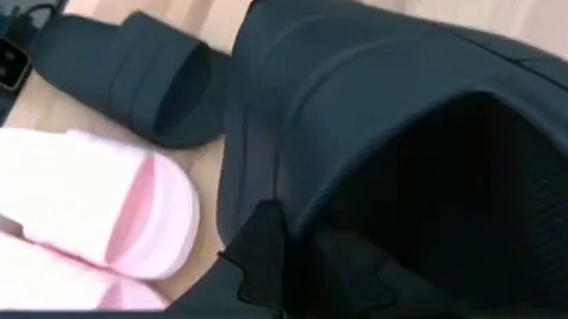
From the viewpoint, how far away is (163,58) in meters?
0.346

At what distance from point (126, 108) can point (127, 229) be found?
0.097 meters

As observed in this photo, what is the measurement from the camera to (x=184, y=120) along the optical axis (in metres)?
0.359

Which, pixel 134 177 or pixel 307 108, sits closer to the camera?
pixel 307 108

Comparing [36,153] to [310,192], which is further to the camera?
[36,153]

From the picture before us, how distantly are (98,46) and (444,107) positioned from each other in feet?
1.193

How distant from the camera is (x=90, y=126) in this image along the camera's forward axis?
1.339ft

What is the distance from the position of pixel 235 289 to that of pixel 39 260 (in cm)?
32.2

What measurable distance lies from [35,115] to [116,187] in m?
0.177

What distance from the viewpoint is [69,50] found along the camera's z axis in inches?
15.67

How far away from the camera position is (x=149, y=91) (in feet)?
1.127

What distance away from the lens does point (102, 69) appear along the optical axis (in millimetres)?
354

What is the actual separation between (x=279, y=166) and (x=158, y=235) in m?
0.238

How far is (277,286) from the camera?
0.214 feet

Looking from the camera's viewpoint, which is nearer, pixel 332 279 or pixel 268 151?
pixel 332 279

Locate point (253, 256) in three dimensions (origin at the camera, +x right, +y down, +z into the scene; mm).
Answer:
(-5, 16, 74)

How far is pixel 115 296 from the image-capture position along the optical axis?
308 mm

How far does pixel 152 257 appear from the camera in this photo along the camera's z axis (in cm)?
31.6

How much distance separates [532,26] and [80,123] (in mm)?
374

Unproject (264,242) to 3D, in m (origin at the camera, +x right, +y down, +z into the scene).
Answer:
(-0.004, 0.015, 0.080)

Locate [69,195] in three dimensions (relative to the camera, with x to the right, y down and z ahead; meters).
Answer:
(-0.165, 0.028, 0.332)

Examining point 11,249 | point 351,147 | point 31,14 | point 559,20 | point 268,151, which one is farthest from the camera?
point 31,14

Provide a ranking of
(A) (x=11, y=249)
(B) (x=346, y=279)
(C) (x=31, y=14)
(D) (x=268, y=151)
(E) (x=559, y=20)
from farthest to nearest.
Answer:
(C) (x=31, y=14) → (A) (x=11, y=249) → (E) (x=559, y=20) → (D) (x=268, y=151) → (B) (x=346, y=279)
